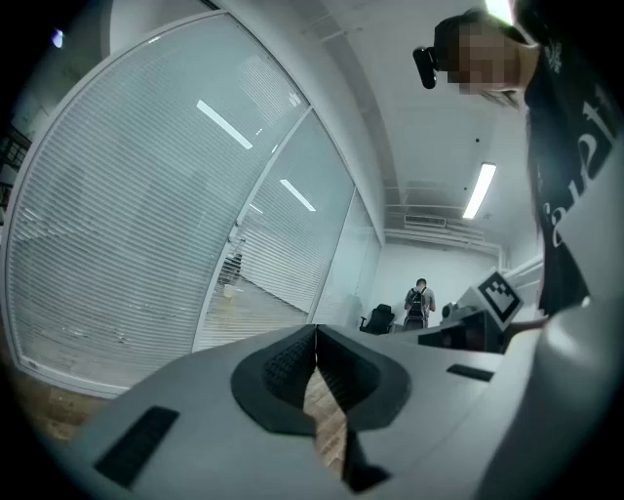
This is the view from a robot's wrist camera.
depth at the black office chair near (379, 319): 3.083 m.
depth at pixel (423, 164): 2.233 m.
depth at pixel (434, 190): 2.614 m.
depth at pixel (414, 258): 3.402 m.
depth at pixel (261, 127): 0.823 m.
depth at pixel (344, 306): 2.263 m.
